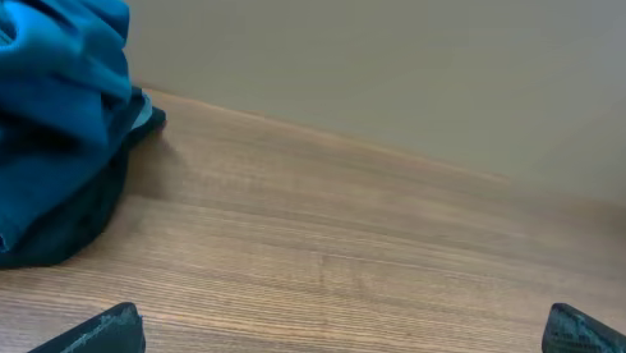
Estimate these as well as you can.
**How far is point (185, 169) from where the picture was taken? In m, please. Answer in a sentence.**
It's roughly 0.451 m from the lens.

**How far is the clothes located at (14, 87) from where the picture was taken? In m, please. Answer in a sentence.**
It's roughly 0.258 m from the lens.

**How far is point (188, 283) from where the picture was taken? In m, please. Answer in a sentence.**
It's roughly 0.324 m from the lens.

